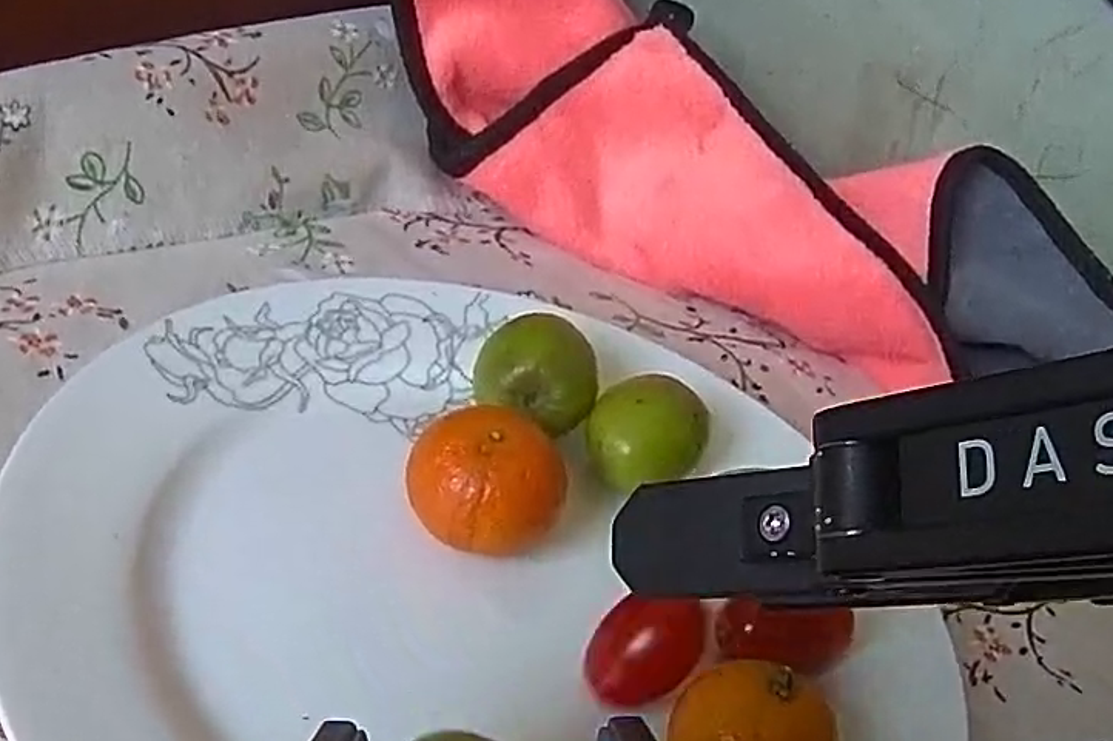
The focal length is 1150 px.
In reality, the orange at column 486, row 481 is 3.4 cm wide.
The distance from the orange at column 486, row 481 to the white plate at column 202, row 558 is 6.0 cm.
